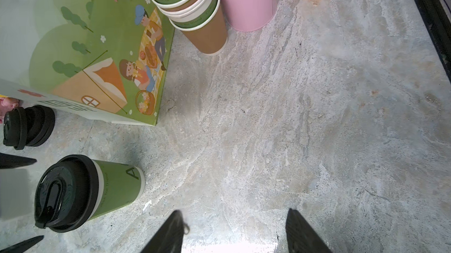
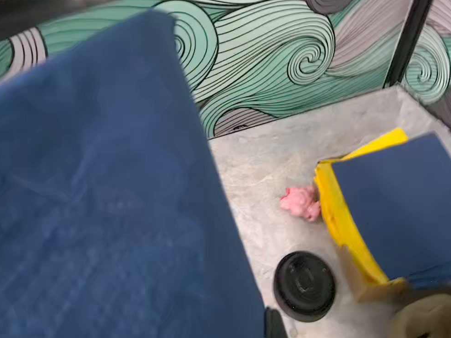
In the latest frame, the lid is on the right.
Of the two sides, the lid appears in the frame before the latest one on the left.
